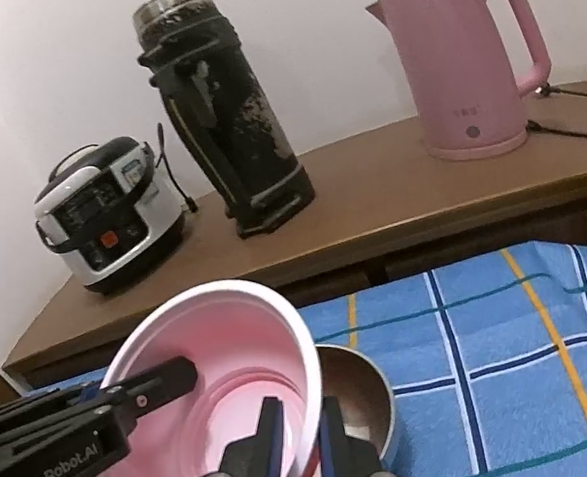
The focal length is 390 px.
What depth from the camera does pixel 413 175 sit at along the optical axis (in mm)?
450

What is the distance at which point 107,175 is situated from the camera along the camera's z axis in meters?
0.49

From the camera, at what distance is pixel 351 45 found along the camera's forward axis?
2.095 ft

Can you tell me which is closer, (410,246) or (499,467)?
(499,467)

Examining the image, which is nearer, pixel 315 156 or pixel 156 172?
pixel 156 172

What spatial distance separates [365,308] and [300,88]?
0.49 m

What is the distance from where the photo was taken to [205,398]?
18.2 centimetres

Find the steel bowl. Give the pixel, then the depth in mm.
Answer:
(356, 398), 218 mm

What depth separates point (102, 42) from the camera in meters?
0.66

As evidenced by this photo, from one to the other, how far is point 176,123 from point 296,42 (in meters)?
0.36

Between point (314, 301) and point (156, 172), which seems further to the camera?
point (156, 172)

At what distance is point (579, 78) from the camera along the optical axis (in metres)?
0.58

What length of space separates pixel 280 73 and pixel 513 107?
0.43 meters

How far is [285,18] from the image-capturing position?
2.052 feet

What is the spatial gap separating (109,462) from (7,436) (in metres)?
0.04

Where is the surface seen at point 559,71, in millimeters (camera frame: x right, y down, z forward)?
(523, -369, 582)

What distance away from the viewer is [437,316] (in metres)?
0.30

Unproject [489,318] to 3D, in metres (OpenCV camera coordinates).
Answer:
(0.156, 0.058, 0.270)
